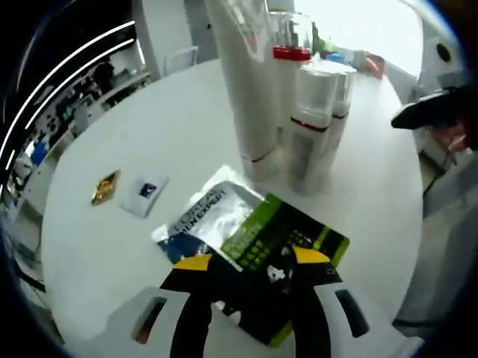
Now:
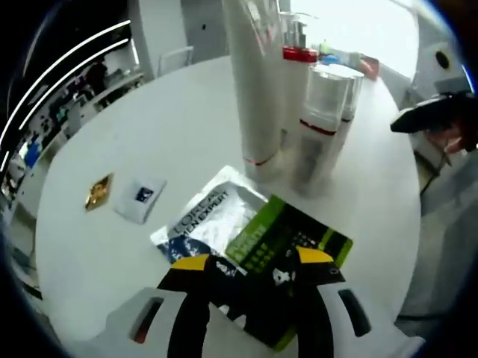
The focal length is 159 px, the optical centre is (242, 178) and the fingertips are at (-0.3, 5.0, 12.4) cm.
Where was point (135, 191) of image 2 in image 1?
[139, 187]
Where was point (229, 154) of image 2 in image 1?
[228, 154]
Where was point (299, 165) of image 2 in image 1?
[294, 163]
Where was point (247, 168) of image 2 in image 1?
[245, 167]
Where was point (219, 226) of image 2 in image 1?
[216, 224]
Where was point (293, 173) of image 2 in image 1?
[289, 170]
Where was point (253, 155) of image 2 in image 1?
[249, 153]
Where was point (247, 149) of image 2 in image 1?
[243, 148]
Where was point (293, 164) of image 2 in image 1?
[289, 162]
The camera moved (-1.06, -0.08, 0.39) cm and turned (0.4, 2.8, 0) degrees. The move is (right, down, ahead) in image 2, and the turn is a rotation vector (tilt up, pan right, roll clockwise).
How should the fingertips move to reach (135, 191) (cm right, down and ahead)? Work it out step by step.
Same point in image 1: (139, 187)
Lens distortion: too large to triangulate
Depth by eye ≈ 17.7 cm
Right of the camera ≈ -14.2 cm
Down from the camera ≈ 1.8 cm
Offset = (right, down, depth) - fingertips = (-14.2, 1.8, 17.7) - (-0.3, 5.0, 12.4) = (-13.9, -3.2, 5.3) cm
Would the fingertips close on that exact spot? no
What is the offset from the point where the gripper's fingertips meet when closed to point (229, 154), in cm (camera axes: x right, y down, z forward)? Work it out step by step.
Same point in image 1: (228, 154)
Lens distortion: small
Corrected for the turn = (228, 154) rotated by (-0.4, -2.8, 0) degrees = (220, 155)
Disparity in x = 220 - 229 = -9 px, too small to triangulate
Depth by eye ≈ 20.5 cm
Right of the camera = (x - centre x) * depth / focal length = (229 - 242) * 20.5 / 159 = -1.7 cm
Down from the camera = (y - centre y) * depth / focal length = (154 - 178) * 20.5 / 159 = -3.1 cm
Offset = (right, down, depth) - fingertips = (-1.7, -3.1, 20.5) - (-0.3, 5.0, 12.4) = (-1.4, -8.1, 8.1) cm
Would the fingertips close on that exact spot? no
